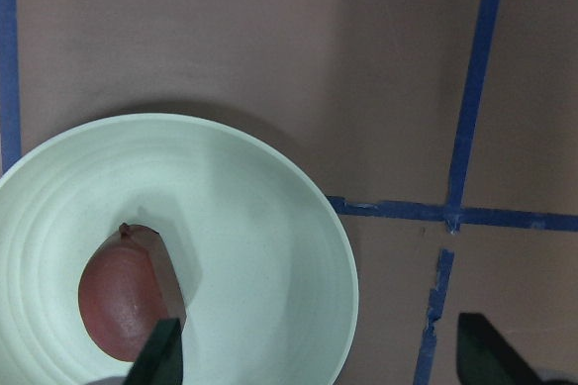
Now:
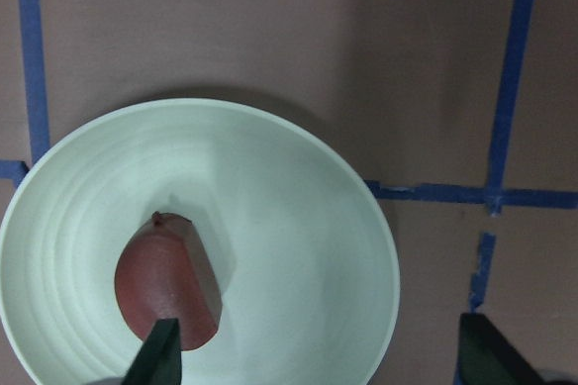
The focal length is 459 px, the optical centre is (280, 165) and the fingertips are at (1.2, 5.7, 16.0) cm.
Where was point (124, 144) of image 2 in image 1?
[95, 156]
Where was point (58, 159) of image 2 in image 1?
[29, 169]
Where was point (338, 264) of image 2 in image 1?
[302, 278]
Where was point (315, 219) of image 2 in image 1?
[280, 233]
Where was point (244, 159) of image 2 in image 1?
[214, 173]
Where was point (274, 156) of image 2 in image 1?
[242, 171]
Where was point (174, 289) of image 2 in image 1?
[137, 300]
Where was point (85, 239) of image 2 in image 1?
[52, 248]
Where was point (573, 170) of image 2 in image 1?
[528, 191]
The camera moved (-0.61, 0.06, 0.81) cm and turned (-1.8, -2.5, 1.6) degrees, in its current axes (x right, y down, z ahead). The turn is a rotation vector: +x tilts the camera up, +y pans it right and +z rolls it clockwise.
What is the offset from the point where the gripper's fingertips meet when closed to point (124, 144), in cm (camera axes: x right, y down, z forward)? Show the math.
Same point in image 1: (95, 156)
Lens distortion: small
Corrected for the turn = (95, 156) rotated by (1.8, 2.5, -1.6) degrees = (117, 147)
Shift in x = 117 − 124 = -7 px, too small to triangulate
Depth ≈ 22.5 cm
Right of the camera = (x − centre x) × depth ÷ focal length = (124 − 280) × 22.5 ÷ 459 = -7.6 cm
Down from the camera = (y − centre y) × depth ÷ focal length = (144 − 165) × 22.5 ÷ 459 = -1.0 cm
From the fingertips = (right, down, depth) − fingertips = (-7.6, -1.0, 22.5) − (1.2, 5.7, 16.0) = (-8.8, -6.7, 6.5) cm
Between the fingers? no
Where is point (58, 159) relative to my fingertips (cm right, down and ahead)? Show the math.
Same point in image 1: (29, 169)
Lens distortion: small
Corrected for the turn = (29, 169) rotated by (1.8, 2.5, -1.6) degrees = (54, 161)
Shift in x = 54 − 58 = -4 px, too small to triangulate
Depth ≈ 21.2 cm
Right of the camera = (x − centre x) × depth ÷ focal length = (58 − 280) × 21.2 ÷ 459 = -10.3 cm
Down from the camera = (y − centre y) × depth ÷ focal length = (159 − 165) × 21.2 ÷ 459 = -0.3 cm
From the fingertips = (right, down, depth) − fingertips = (-10.3, -0.3, 21.2) − (1.2, 5.7, 16.0) = (-11.5, -6.0, 5.2) cm
Between the fingers? no
